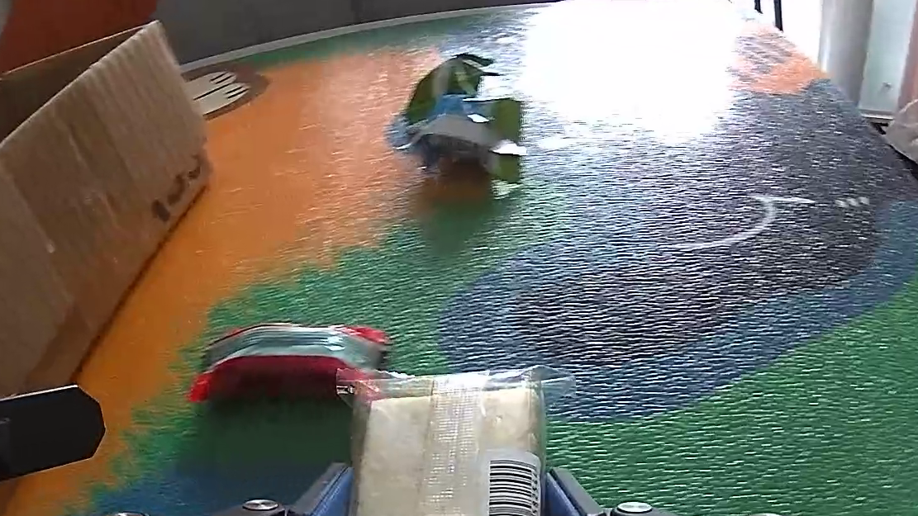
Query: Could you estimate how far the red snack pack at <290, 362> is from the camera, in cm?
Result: 20.2 centimetres
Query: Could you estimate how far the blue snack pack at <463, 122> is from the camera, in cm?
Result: 27.2 centimetres
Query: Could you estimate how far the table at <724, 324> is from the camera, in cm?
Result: 20.2 centimetres
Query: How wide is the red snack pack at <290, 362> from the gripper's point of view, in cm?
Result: 2.5 centimetres
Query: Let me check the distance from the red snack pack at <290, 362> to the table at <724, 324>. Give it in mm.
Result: 150 millimetres
